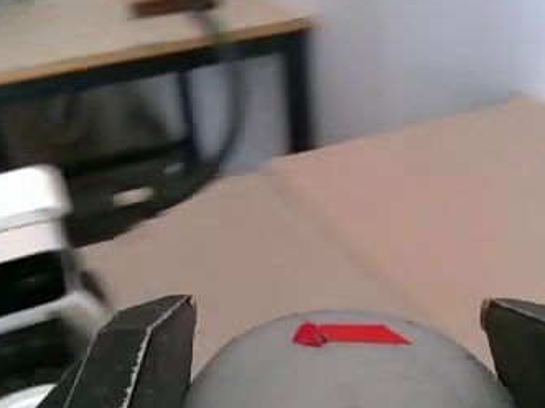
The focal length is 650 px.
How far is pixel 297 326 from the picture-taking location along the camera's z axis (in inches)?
3.81

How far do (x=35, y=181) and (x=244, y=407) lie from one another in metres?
0.12

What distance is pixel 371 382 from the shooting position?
84 mm

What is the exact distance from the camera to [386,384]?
0.08 metres

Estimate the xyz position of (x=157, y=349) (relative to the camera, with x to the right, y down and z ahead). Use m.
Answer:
(-0.014, 0.018, 0.078)

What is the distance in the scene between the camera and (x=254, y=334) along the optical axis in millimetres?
96

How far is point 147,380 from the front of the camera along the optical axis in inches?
2.86

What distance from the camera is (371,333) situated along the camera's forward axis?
0.09 metres

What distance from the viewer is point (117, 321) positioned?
0.08 metres

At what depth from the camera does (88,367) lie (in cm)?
7.1

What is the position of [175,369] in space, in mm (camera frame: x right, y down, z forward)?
(-13, 22, 84)

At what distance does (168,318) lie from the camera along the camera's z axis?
8.4 cm

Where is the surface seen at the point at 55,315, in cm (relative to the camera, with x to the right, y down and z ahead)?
(-6.8, 3.5, 20.4)
